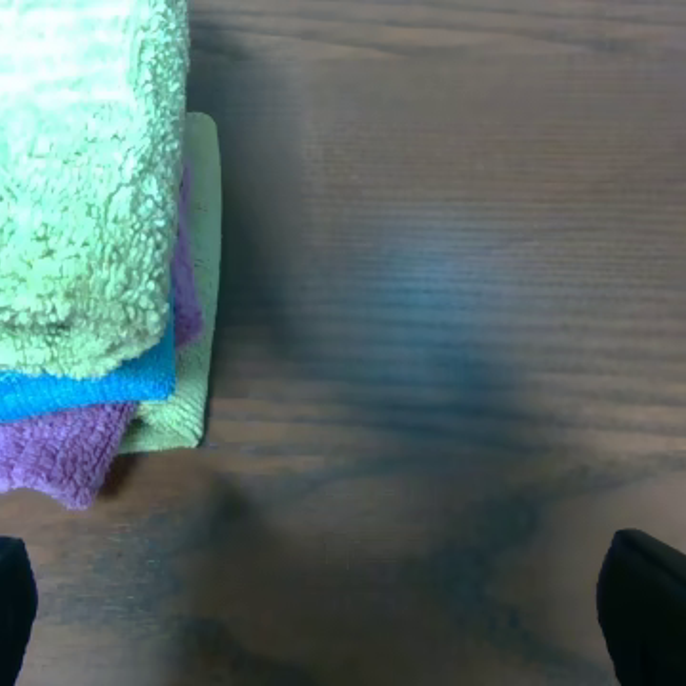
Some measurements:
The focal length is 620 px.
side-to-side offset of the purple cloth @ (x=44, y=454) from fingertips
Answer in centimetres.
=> 6.5 centimetres to the left.
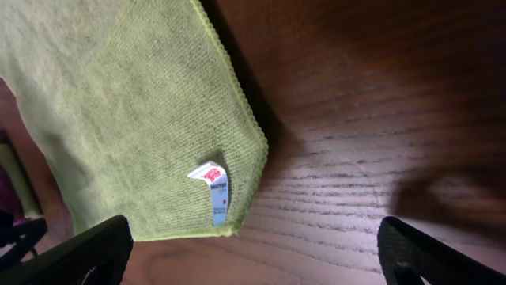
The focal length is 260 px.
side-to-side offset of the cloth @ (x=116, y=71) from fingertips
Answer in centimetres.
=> 9.3 centimetres to the left.
